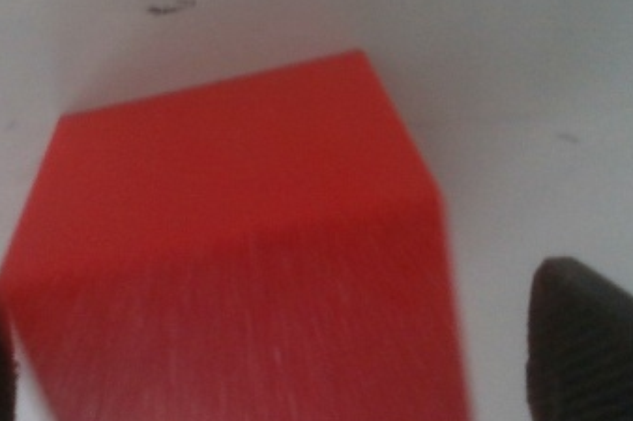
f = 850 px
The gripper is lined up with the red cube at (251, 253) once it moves 0.005 m to the left and 0.021 m up.
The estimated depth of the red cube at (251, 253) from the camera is 0.096 m.
